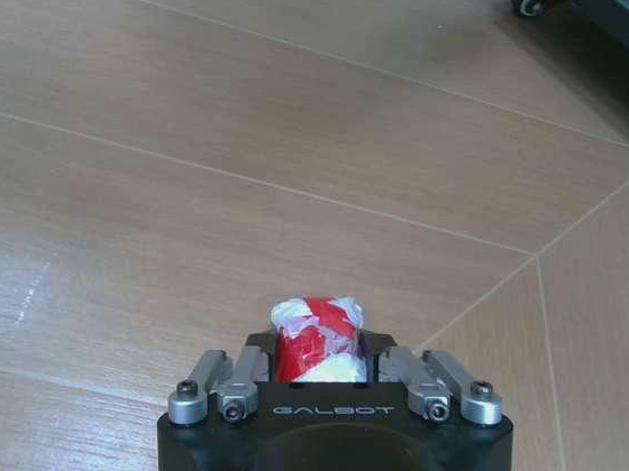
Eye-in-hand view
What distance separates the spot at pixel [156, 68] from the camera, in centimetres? 31 centimetres
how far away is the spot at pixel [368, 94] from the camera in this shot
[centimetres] 35 centimetres
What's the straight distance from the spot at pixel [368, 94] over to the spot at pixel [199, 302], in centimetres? 21 centimetres
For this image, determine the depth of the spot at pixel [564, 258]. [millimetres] 317 millimetres
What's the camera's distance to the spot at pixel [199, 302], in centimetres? 24 centimetres
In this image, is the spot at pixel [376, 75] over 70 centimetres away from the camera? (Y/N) N
